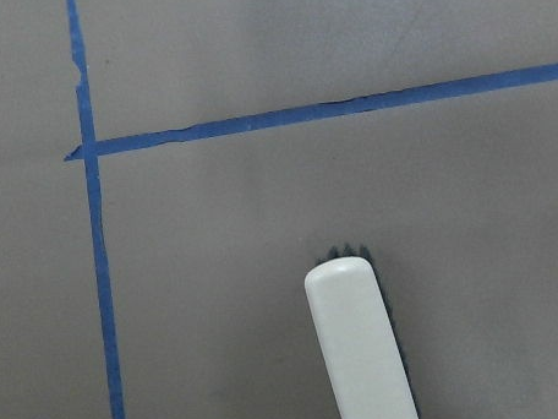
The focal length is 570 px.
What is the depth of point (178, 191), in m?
0.375
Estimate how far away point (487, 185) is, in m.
0.346
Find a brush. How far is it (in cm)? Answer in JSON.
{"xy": [367, 393], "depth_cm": 29.8}
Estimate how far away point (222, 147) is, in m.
0.371
